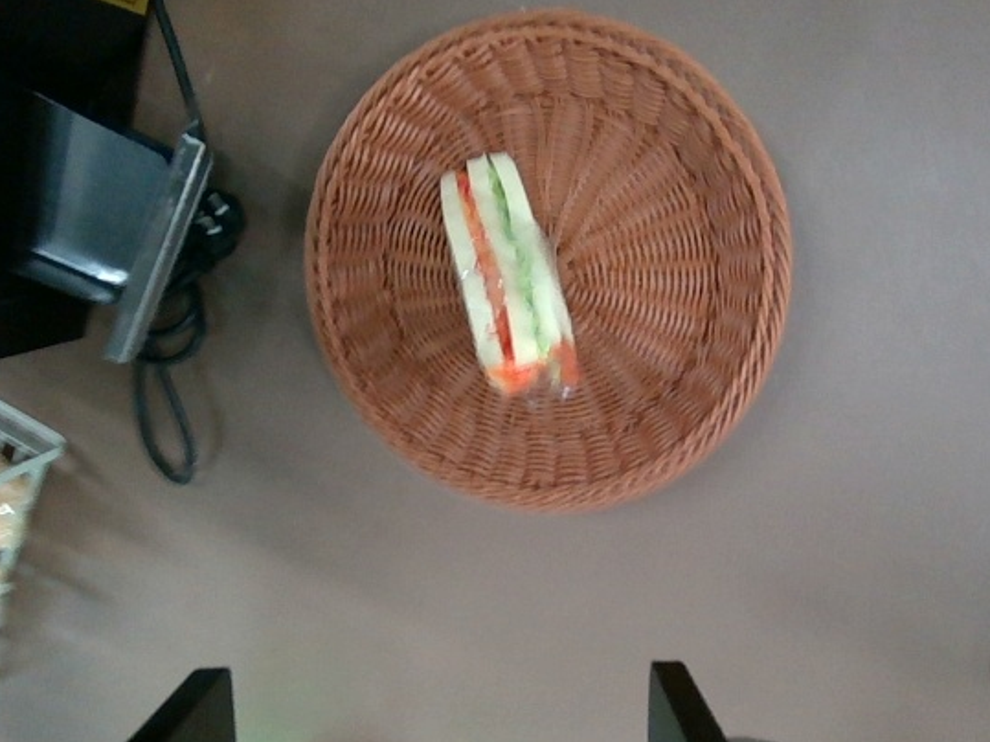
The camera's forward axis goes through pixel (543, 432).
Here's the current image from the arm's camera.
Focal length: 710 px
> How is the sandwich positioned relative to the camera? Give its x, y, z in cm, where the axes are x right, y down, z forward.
(-1.9, -8.2, 38.2)
